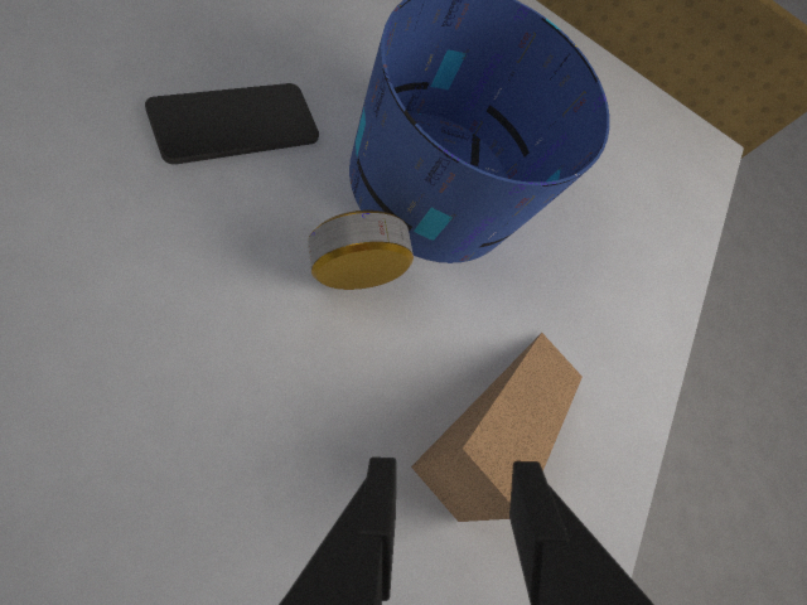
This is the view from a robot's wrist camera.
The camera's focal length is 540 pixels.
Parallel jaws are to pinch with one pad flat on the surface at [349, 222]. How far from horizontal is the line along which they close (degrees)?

65

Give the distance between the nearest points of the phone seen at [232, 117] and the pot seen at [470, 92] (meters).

0.035

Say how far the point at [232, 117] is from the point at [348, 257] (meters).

0.200

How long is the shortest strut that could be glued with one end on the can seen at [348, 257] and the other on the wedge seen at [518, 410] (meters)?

0.124

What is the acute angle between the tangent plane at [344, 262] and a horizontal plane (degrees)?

90

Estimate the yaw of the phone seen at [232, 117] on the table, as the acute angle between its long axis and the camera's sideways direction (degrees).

24

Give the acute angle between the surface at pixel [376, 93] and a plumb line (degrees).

3

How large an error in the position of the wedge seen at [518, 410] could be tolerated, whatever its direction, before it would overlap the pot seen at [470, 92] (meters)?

0.095

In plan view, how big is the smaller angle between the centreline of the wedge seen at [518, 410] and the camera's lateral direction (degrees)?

44

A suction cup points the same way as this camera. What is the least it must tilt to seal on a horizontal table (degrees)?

29

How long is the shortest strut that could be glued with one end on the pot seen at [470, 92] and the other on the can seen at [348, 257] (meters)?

0.011

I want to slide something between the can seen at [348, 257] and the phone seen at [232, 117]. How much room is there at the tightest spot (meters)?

0.116

